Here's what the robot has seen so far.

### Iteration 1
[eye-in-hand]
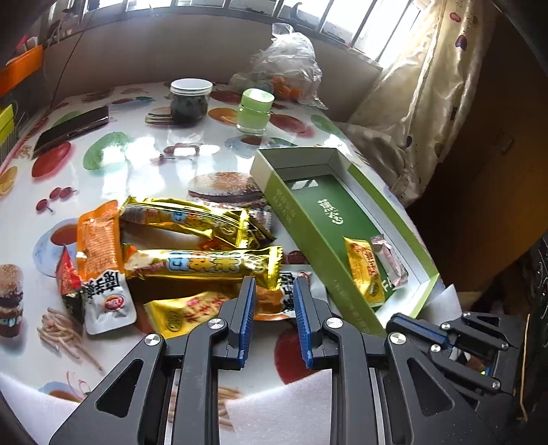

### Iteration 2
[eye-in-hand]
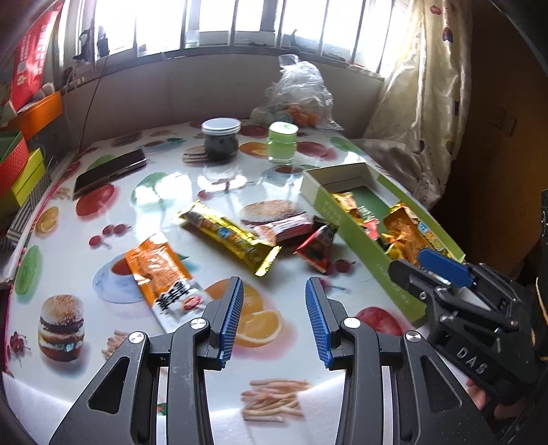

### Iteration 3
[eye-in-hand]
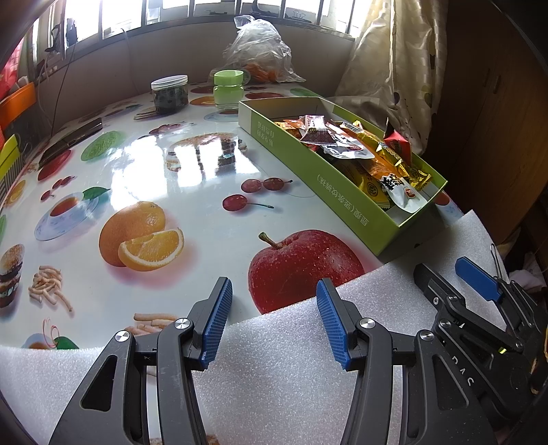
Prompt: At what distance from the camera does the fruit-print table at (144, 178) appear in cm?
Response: Roughly 18.3 centimeters.

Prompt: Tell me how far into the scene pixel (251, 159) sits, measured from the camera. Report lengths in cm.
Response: Roughly 21.4 centimeters.

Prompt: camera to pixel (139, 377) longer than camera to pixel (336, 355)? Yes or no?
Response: No.

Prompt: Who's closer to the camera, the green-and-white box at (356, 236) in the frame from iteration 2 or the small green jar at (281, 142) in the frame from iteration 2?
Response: The green-and-white box.

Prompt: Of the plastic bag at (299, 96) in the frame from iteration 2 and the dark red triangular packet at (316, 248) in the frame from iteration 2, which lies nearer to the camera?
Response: The dark red triangular packet.

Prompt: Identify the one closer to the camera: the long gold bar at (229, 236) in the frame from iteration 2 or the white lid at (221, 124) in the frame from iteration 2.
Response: The long gold bar.

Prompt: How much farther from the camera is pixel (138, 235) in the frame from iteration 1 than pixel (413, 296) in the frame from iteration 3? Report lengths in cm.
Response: 3.8 centimeters.

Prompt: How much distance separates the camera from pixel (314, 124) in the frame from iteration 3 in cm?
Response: Roughly 18.0 centimeters.

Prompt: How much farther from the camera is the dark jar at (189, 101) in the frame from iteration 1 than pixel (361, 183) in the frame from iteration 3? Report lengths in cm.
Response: 9.2 centimeters.

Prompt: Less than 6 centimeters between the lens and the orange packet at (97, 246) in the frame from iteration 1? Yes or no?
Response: No.

